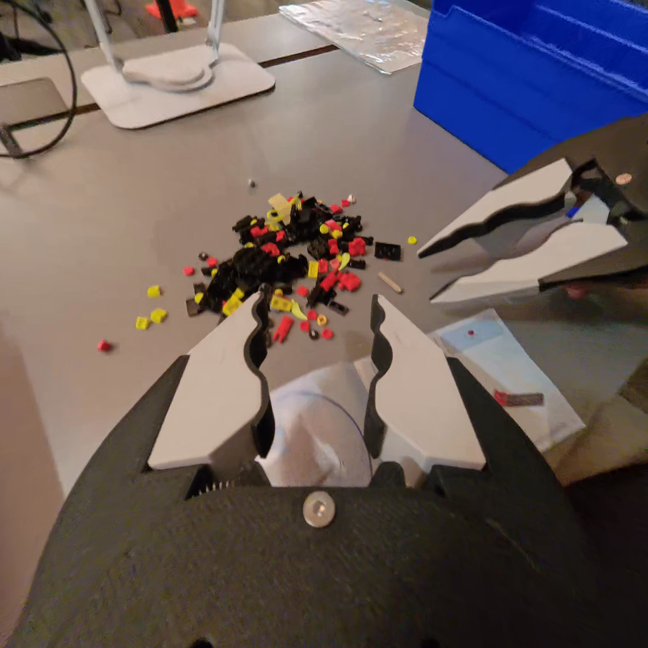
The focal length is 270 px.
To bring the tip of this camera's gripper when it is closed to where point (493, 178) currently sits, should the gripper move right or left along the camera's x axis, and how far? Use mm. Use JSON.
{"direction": "right", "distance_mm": 200}

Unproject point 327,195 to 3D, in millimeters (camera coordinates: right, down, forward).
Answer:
(4, -139, 293)

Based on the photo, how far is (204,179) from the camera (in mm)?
294

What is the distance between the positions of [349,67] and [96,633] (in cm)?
59.7

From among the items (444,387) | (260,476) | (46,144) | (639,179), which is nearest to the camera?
(260,476)

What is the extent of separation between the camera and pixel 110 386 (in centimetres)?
19.1

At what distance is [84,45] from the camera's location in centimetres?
187.9

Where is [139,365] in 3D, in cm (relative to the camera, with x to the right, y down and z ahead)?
(-13.5, 3.0, 19.9)

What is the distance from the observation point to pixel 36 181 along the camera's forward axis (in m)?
0.279

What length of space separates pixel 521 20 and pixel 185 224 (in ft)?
1.758

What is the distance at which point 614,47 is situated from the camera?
1.090 ft

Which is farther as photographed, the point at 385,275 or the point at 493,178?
the point at 493,178

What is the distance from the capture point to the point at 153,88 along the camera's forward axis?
36.4cm

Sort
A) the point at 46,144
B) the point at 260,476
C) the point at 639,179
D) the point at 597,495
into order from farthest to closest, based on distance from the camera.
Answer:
the point at 46,144 > the point at 597,495 > the point at 639,179 > the point at 260,476

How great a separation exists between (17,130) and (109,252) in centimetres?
24.7

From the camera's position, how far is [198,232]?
26.0cm

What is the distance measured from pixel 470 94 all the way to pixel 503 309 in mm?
262

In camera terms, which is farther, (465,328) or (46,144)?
(46,144)

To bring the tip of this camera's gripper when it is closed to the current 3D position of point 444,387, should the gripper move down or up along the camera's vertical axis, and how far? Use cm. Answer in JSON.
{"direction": "down", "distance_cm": 3.3}

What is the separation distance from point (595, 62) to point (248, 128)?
455 mm

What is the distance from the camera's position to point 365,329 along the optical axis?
8.73 inches

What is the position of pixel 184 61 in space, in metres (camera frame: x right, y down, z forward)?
(-0.198, -0.371, 0.385)

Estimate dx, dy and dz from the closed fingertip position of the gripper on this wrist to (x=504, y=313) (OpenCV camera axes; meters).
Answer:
(0.156, 0.006, 0.082)

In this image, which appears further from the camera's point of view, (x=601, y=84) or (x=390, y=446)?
(x=601, y=84)

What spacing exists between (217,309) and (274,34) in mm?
549

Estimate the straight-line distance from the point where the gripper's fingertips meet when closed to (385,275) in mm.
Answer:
116

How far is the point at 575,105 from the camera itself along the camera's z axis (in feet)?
0.800
